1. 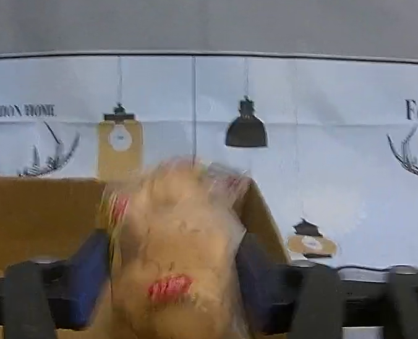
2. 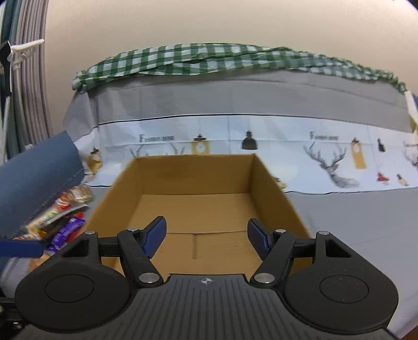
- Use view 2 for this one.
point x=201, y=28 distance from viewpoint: 65.9 centimeters.
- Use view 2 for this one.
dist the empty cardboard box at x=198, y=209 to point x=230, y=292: 37.4 centimeters.
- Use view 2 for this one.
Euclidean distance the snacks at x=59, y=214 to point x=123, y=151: 34.3 centimeters.
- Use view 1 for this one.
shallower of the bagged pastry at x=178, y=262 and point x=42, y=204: The bagged pastry at x=178, y=262.
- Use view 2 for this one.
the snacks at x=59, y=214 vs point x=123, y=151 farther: Point x=123, y=151.
